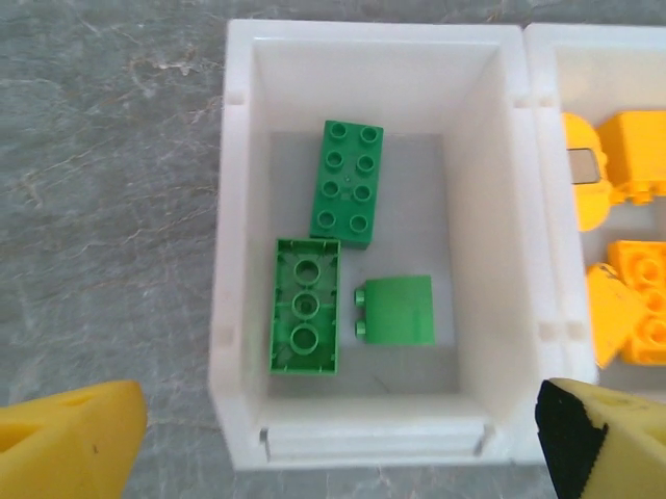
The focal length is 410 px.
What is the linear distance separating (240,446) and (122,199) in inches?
5.80

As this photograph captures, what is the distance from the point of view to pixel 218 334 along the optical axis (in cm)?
13.7

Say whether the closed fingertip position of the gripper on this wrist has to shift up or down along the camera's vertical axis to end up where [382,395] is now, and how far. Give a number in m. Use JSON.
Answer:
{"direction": "down", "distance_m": 0.039}

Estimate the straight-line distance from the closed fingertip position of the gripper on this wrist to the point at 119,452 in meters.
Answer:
0.049

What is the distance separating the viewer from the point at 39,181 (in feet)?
0.739

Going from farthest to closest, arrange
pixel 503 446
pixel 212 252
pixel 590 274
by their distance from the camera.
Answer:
pixel 212 252
pixel 590 274
pixel 503 446

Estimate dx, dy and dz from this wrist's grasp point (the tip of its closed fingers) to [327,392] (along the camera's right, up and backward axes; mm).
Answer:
(-1, -37, -113)

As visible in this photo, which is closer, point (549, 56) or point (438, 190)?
point (549, 56)

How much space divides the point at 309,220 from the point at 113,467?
0.154m

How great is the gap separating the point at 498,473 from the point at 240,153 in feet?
0.648

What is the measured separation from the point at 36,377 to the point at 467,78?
0.253 meters

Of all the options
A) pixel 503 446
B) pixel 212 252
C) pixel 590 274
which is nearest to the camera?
pixel 503 446

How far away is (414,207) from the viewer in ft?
0.742

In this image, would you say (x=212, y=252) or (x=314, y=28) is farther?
(x=212, y=252)

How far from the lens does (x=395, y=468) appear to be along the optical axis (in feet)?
0.668

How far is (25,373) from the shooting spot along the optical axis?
205 millimetres

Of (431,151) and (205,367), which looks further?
(431,151)

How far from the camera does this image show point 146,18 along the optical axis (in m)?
0.249

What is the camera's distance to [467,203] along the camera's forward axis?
0.647ft

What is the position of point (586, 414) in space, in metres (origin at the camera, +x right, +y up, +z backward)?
(0.047, -0.030, -0.074)

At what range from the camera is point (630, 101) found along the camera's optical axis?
20.7 cm

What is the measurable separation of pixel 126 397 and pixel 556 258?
5.58 inches

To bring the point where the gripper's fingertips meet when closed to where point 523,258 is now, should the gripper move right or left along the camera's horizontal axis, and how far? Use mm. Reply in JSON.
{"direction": "right", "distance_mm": 69}

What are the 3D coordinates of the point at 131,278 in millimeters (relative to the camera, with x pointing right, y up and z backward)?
(-104, -15, -217)

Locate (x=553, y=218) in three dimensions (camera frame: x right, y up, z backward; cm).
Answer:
(8.2, 1.2, -14.9)

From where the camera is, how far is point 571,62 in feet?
0.584
